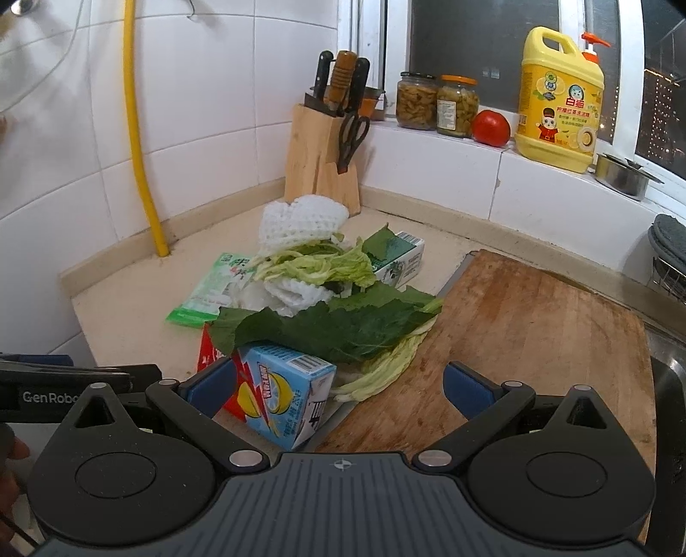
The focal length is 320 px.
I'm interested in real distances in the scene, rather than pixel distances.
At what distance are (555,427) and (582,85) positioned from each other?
1.731 ft

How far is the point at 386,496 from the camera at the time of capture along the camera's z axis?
4.7cm

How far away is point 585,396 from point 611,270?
0.498 metres

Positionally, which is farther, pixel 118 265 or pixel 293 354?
pixel 118 265

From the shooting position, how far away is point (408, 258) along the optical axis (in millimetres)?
396

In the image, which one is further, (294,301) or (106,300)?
(106,300)

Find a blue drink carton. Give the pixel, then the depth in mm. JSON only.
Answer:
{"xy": [285, 396], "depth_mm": 212}

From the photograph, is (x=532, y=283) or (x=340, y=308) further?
(x=532, y=283)

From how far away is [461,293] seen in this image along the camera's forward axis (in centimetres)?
36.8

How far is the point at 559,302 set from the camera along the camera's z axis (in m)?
0.353

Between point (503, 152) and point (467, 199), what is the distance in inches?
4.42

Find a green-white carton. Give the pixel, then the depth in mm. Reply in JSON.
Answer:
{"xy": [401, 262], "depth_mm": 383}

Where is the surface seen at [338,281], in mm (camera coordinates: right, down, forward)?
(-5, -10, 334)

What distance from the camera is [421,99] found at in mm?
510

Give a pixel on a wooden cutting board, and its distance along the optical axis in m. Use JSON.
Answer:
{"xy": [528, 339], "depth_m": 0.303}

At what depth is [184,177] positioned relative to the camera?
0.503 m

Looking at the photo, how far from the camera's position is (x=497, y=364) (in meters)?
0.277

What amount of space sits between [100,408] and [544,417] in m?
0.130

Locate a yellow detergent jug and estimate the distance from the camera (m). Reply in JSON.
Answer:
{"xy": [560, 99], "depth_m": 0.334}

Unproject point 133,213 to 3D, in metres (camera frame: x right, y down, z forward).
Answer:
(-0.358, -0.133, 0.449)

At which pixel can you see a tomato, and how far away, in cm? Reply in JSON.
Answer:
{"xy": [491, 127], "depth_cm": 45.1}

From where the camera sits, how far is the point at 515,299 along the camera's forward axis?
35.8 cm
